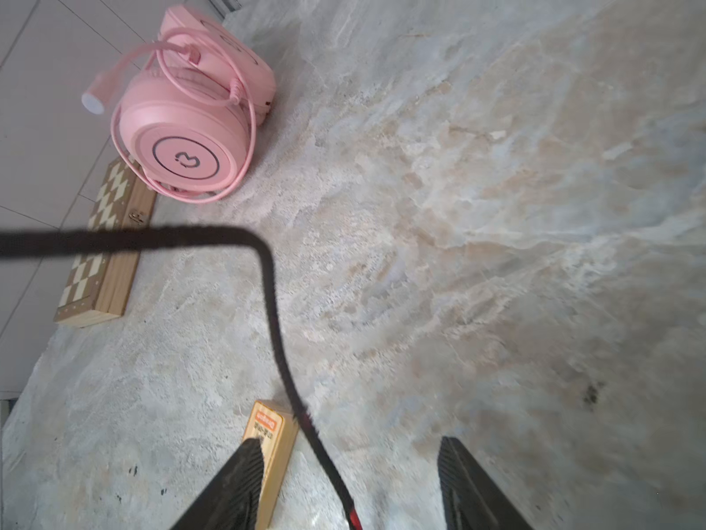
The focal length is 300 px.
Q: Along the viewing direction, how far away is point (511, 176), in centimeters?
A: That's 16.0 cm.
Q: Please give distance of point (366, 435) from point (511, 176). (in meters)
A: About 0.147 m apart.
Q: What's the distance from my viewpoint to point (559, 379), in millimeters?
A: About 119 mm.
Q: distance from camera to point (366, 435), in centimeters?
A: 15.0 cm.
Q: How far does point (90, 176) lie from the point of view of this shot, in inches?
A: Around 19.1 in.
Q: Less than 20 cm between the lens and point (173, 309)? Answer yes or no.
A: No
